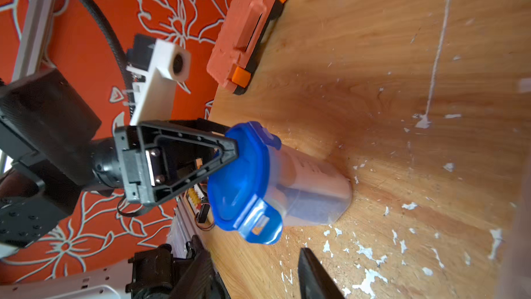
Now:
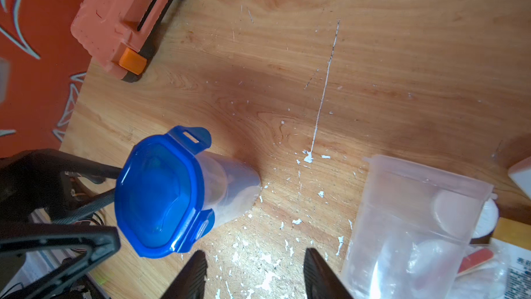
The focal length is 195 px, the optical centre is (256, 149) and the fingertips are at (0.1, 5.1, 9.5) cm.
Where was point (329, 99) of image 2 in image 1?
[451, 42]
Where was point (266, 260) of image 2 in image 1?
[366, 254]
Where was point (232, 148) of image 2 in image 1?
[321, 130]
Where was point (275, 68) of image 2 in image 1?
[369, 36]
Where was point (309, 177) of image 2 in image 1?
[427, 146]
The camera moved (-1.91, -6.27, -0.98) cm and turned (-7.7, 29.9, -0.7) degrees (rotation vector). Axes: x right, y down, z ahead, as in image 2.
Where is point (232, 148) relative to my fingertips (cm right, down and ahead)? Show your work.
Same point in image 1: (321, 130)
Lens distortion: small
With the camera's turn undone = (321, 130) rotated by (7.7, -29.9, 0.7) degrees = (217, 104)
Disparity in y = 104 - 148 = -44 px
Pixels from centre = 104 - 149 = -45 px
Depth = (focal length * move down - pixels from centre * move ahead) / disparity = (195 * (-6.27) - (-45) * (-0.98)) / (-44) = (-1222.65 - 44.1) / (-44) = -1266.75 / (-44) = 28.8 cm
Right of the camera = (x - centre x) * depth / focal length = (232 - 256) * 28.8 / 195 = -3.5 cm
Down from the camera = (y - centre y) * depth / focal length = (148 - 149) * 28.8 / 195 = -0.1 cm
From the fingertips = (right, down, depth) - fingertips = (-3.5, -0.1, 28.8) - (0.1, 5.1, 9.5) = (-3.6, -5.2, 19.3) cm
Between the fingers? no
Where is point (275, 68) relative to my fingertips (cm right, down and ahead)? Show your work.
Same point in image 1: (369, 36)
Lens distortion: small
With the camera's turn undone = (369, 36) rotated by (7.7, -29.9, 0.7) degrees = (262, 19)
Disparity in y = 19 - 68 = -49 px
Pixels from centre = 19 - 149 = -130 px
Depth = (focal length * move down - pixels from centre * move ahead) / disparity = (195 * (-6.27) - (-130) * (-0.98)) / (-49) = (-1222.65 - 127.4) / (-49) = -1350.05 / (-49) = 27.6 cm
Right of the camera: about 2.8 cm
Down from the camera: about -10.7 cm
From the fingertips = (right, down, depth) - fingertips = (2.8, -10.7, 27.6) - (0.1, 5.1, 9.5) = (2.7, -15.8, 18.1) cm
Between the fingers? no
